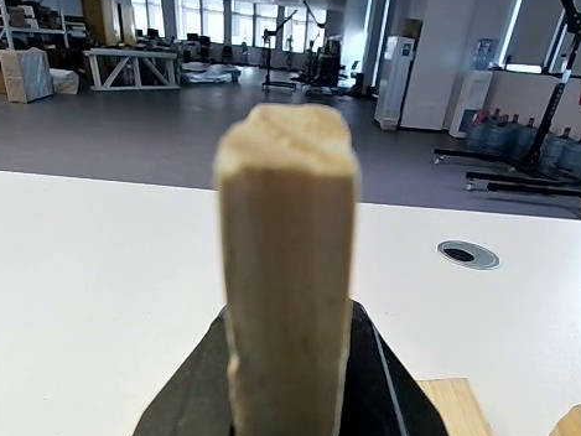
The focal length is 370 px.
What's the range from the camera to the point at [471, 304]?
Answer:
~291 mm
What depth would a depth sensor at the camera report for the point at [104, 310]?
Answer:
~249 mm
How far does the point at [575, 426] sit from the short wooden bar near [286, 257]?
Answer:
~208 mm
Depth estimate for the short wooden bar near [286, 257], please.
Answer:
~44 mm
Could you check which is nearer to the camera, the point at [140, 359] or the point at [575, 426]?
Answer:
the point at [575, 426]
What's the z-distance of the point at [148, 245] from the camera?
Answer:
~335 mm
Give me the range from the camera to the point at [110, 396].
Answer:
~185 mm
